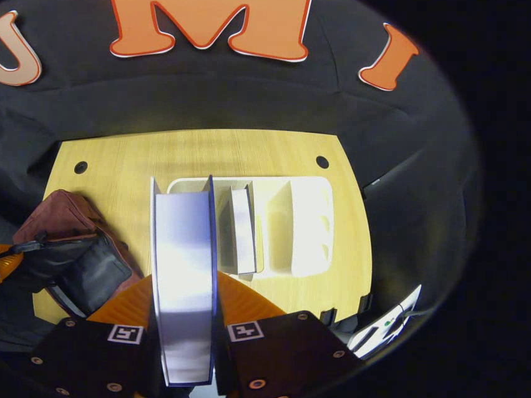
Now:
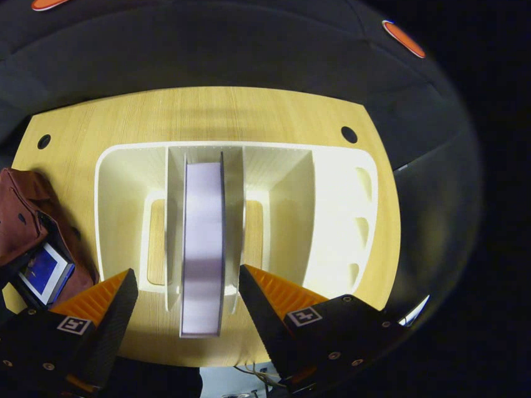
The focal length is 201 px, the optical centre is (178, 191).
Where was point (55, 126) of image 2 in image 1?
[89, 155]
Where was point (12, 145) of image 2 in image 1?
[45, 167]
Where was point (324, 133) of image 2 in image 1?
[302, 163]
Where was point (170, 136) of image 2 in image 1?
[192, 171]
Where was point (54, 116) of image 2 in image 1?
[87, 145]
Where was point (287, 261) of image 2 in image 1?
[282, 248]
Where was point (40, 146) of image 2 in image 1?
[77, 171]
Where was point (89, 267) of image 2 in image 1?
[135, 268]
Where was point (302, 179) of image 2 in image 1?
[287, 198]
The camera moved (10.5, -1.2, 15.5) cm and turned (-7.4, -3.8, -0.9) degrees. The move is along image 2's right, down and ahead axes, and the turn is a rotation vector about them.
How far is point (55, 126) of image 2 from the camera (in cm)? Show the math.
In image 1: (89, 155)
Lens distortion: too large to triangulate
Depth ≈ 49.7 cm
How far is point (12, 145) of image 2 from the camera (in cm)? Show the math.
In image 1: (45, 167)
Lens distortion: too large to triangulate
Depth ≈ 51.0 cm
